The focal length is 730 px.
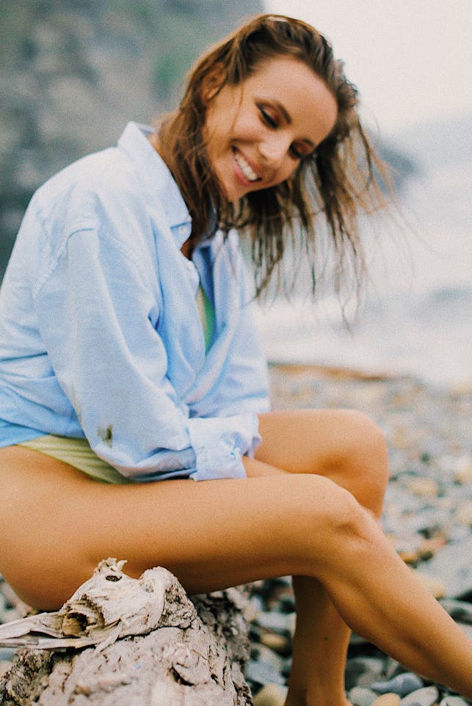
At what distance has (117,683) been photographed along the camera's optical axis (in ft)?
3.40

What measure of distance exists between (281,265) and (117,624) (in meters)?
1.19

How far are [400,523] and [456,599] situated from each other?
0.54m

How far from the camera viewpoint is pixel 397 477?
3.21 meters

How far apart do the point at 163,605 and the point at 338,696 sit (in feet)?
1.77

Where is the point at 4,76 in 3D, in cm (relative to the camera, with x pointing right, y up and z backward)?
(-390, 464, -1218)

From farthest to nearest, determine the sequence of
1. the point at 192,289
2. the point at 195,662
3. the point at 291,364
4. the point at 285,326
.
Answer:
the point at 285,326
the point at 291,364
the point at 192,289
the point at 195,662

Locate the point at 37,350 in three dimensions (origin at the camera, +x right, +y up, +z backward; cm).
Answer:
(-40, 1, -148)

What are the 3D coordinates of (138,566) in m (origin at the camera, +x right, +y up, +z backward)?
(-0.18, -0.39, -1.33)

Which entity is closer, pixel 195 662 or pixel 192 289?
pixel 195 662

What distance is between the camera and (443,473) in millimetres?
3256

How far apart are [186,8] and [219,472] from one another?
642 inches

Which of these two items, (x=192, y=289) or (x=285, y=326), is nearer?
(x=192, y=289)

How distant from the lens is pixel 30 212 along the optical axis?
1468mm

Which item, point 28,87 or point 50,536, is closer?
point 50,536

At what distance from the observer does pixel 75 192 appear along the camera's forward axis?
1.37 metres

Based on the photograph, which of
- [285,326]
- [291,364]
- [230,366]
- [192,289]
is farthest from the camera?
[285,326]

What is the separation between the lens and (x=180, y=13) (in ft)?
50.7

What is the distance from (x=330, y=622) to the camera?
59.4 inches

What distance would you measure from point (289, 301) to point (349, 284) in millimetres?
183

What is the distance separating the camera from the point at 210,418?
149 centimetres

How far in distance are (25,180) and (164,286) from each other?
10728 millimetres

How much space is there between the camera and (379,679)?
6.03 feet
